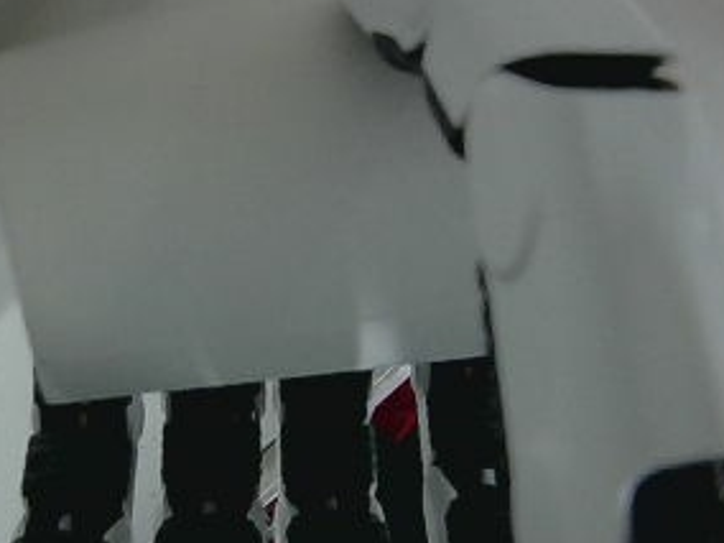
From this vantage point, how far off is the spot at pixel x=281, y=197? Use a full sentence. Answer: The distance from the camera to the spot at pixel x=281, y=197 is 140mm.
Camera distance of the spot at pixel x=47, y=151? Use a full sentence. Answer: From the viewpoint of this photo, the spot at pixel x=47, y=151 is 143mm away.
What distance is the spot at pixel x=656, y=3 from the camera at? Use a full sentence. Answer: Measured from the camera, the spot at pixel x=656, y=3 is 142mm away.
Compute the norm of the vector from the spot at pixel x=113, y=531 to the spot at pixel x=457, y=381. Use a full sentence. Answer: The vector from the spot at pixel x=113, y=531 to the spot at pixel x=457, y=381 has a length of 58mm.
